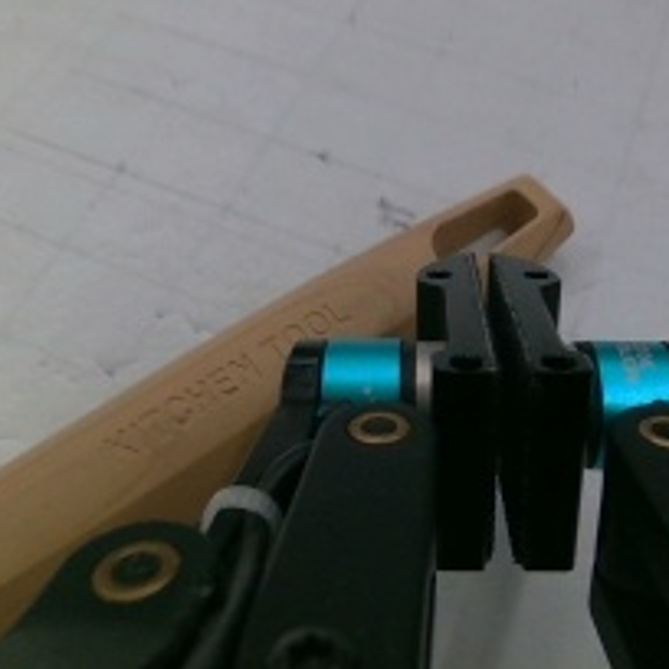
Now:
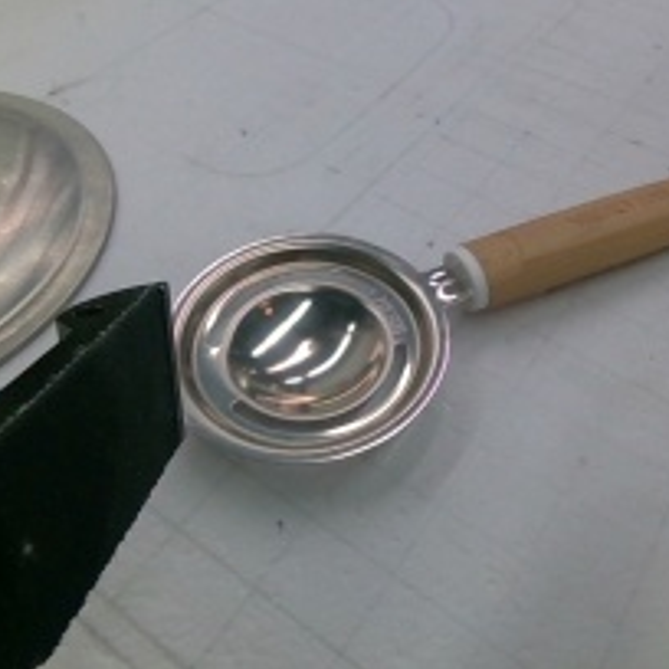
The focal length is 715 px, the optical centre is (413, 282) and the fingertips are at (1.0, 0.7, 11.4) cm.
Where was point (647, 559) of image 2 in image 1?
out of view
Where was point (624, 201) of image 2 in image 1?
[241, 356]
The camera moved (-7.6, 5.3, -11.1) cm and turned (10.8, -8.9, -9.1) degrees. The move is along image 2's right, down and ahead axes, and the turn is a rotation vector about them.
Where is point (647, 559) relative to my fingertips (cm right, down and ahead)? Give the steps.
Match in image 1: out of view, so can't triangulate
Depth by eye ≈ 16.4 cm
Right of the camera = (x − centre x) × depth ÷ focal length = (647 − 413) × 16.4 ÷ 715 = 5.4 cm
Down from the camera = (y − centre y) × depth ÷ focal length = (559 − 282) × 16.4 ÷ 715 = 6.4 cm
Offset = (right, down, depth) − fingertips = (5.4, 6.4, 16.4) − (1.0, 0.7, 11.4) = (4.4, 5.7, 5.0) cm
Is that point where the fingertips would close? no
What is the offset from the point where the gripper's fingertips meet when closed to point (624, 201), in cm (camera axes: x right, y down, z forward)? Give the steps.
Match in image 1: (241, 356)
Lens distortion: small
Corrected for the turn = (241, 356) rotated by (-10.8, 8.9, 9.1) degrees = (331, 472)
Shift in x = 331 − 624 = -293 px
Pixels from centre = 331 − 413 = -82 px
Depth = (focal length × move right − pixels from centre × move ahead) ÷ shift = (715 × (-7.6) − (-82) × (-11.1)) ÷ (-293) = (-5434 − 910.2) ÷ (-293) = -6344.2 ÷ (-293) = 21.7 cm
Right of the camera = (x − centre x) × depth ÷ focal length = (624 − 413) × 21.7 ÷ 715 = 6.4 cm
Down from the camera = (y − centre y) × depth ÷ focal length = (201 − 282) × 21.7 ÷ 715 = -2.5 cm
Offset = (right, down, depth) − fingertips = (6.4, -2.5, 21.7) − (1.0, 0.7, 11.4) = (5.4, -3.2, 10.3) cm
Is that point where the fingertips would close? no
